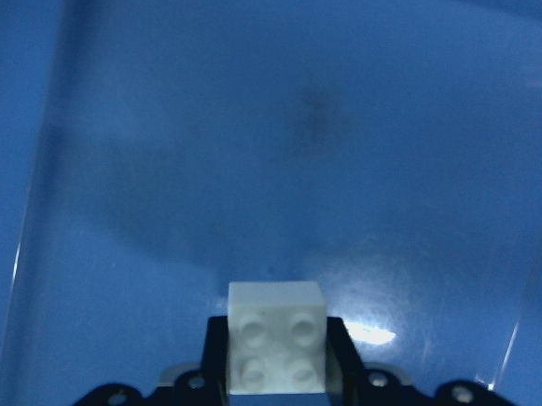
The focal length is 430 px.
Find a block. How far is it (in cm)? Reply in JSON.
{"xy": [275, 318], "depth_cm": 13.7}
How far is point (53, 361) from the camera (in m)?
0.195
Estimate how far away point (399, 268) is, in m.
0.187
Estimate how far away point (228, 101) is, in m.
0.182
